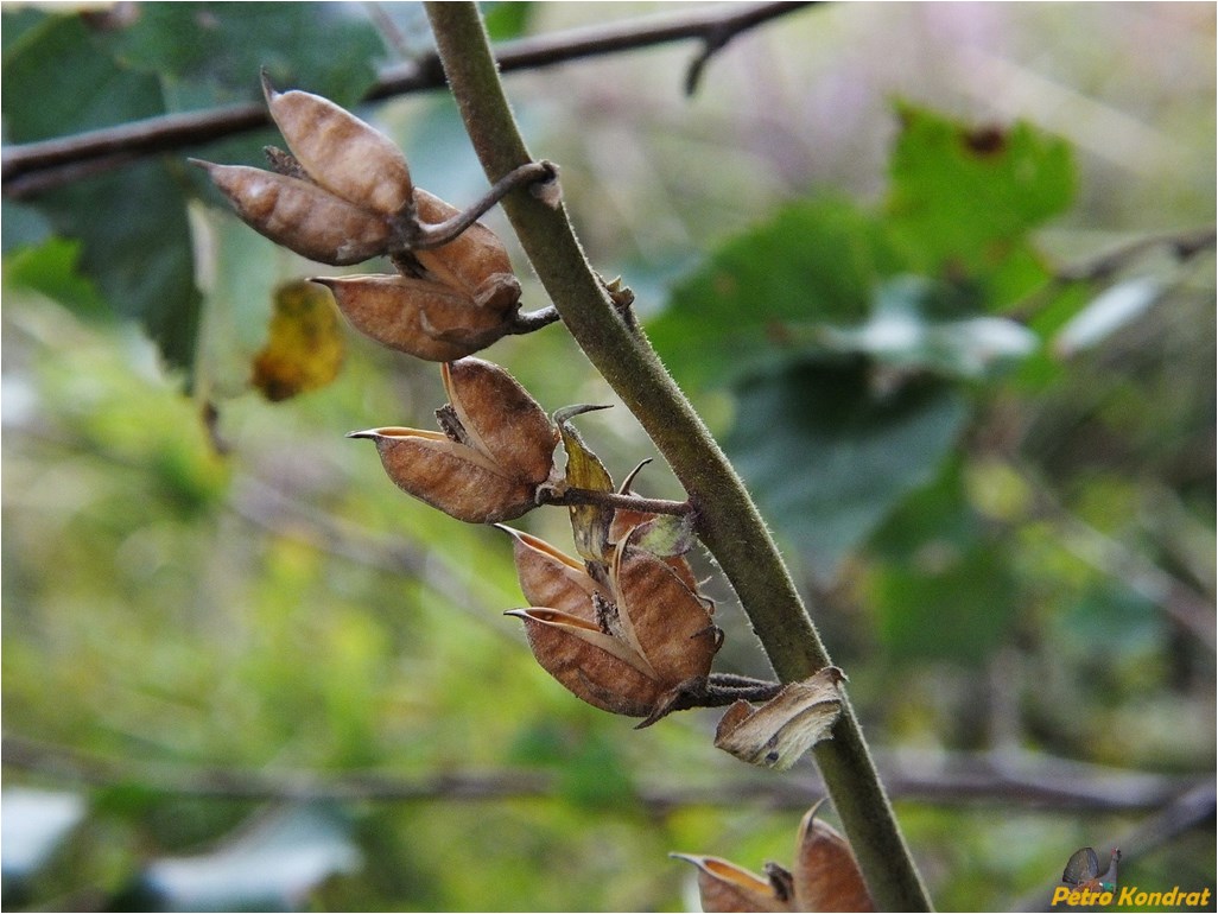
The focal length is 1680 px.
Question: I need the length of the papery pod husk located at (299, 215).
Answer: 0.013 m

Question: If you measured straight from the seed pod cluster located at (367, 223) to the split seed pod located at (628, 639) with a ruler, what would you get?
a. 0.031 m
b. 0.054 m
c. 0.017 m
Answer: a. 0.031 m

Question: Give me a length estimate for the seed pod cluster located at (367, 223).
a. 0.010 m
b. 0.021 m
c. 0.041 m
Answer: b. 0.021 m

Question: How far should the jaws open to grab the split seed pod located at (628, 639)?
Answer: 0.012 m

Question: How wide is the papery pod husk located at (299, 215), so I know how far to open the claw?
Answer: 0.004 m

